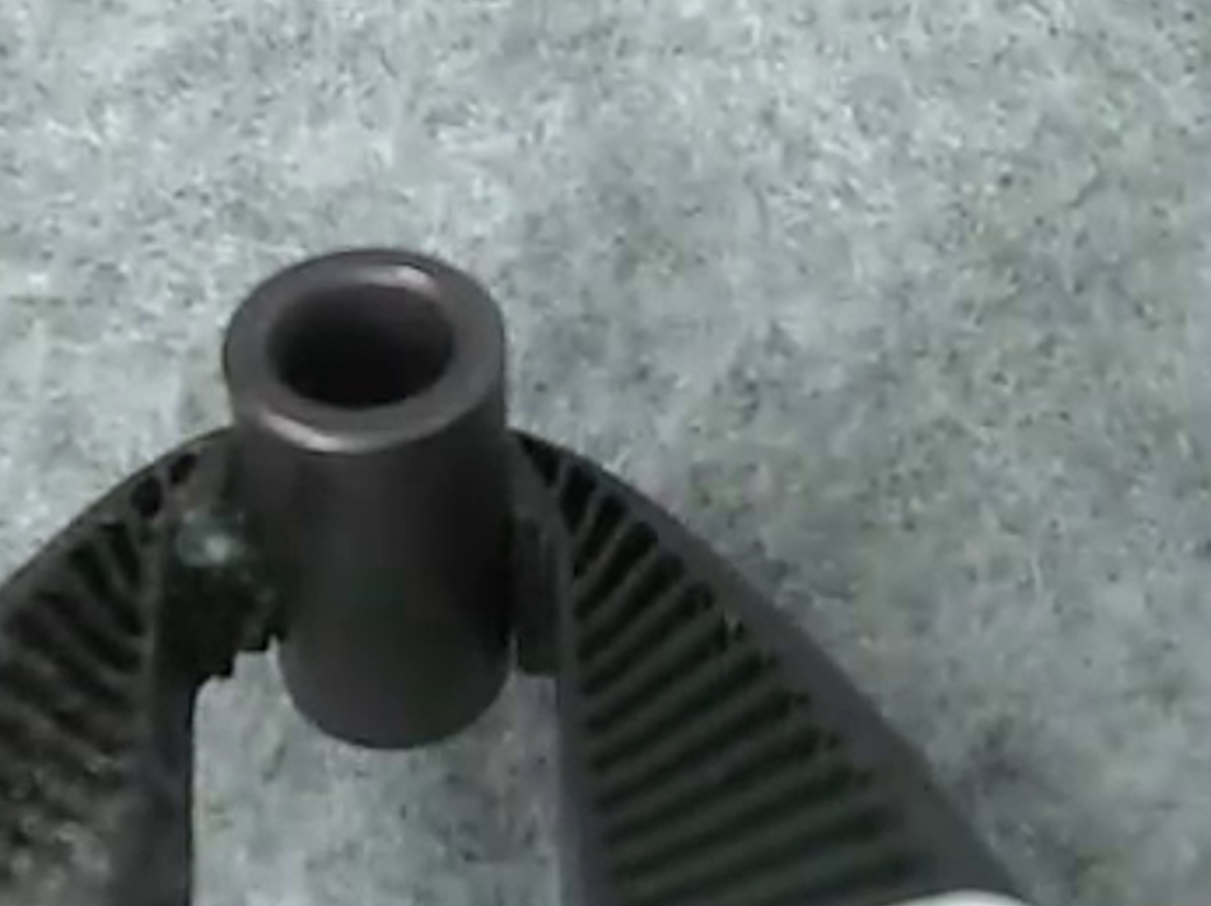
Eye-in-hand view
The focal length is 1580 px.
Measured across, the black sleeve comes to 19 millimeters.
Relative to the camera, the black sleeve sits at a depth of 104 millimeters.
